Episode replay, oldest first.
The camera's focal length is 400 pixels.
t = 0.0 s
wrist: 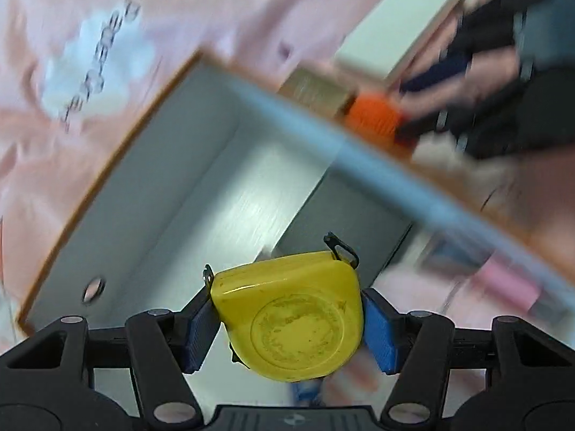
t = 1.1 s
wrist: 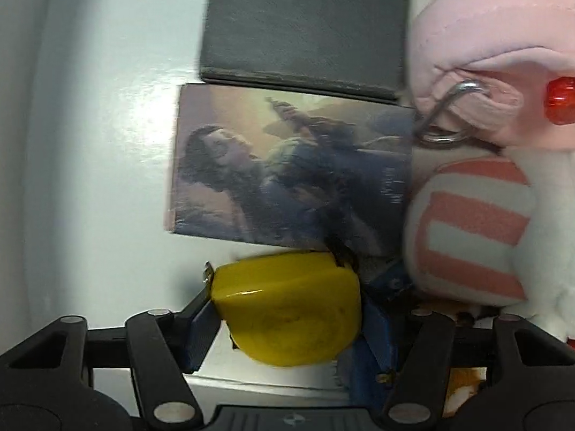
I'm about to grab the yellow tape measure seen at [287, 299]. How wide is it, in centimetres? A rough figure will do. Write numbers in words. Five centimetres.
